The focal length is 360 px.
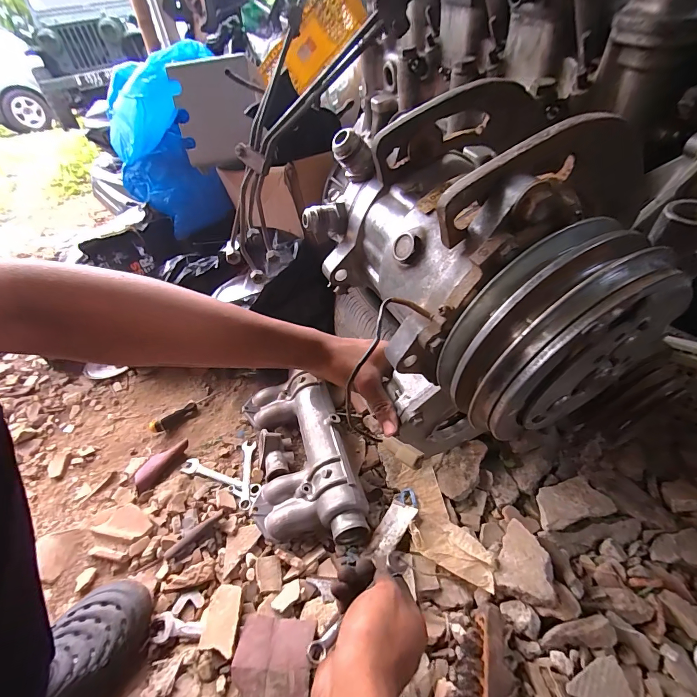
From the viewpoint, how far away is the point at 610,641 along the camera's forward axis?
433 mm

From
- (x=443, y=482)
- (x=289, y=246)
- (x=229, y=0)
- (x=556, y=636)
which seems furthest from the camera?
(x=229, y=0)

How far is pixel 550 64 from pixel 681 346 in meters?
0.44

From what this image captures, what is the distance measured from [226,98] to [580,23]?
26.96 inches

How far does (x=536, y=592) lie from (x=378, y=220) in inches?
19.43

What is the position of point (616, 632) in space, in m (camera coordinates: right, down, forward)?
(0.330, 0.349, 0.440)

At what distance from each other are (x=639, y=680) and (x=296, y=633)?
0.41 m

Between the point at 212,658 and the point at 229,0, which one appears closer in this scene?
the point at 212,658

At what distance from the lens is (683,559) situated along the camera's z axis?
0.48 metres

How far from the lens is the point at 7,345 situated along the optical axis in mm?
275

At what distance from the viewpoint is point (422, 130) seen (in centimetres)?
21.4

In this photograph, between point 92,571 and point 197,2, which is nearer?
point 92,571

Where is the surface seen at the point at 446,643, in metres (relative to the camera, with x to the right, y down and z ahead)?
(0.124, 0.372, 0.451)

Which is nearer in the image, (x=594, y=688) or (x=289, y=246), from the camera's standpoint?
(x=594, y=688)

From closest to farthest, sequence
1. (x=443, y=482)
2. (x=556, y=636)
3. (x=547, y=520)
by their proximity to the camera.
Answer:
1. (x=556, y=636)
2. (x=547, y=520)
3. (x=443, y=482)

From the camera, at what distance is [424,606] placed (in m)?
0.48

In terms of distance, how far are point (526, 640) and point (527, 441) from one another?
288 mm

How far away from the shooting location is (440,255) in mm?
199

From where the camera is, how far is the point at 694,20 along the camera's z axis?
23.8cm

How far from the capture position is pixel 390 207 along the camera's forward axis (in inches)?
9.42

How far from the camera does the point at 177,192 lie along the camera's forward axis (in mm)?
1041

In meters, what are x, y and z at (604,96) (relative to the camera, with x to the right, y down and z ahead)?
(0.214, -0.212, 0.300)

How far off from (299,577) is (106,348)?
414mm
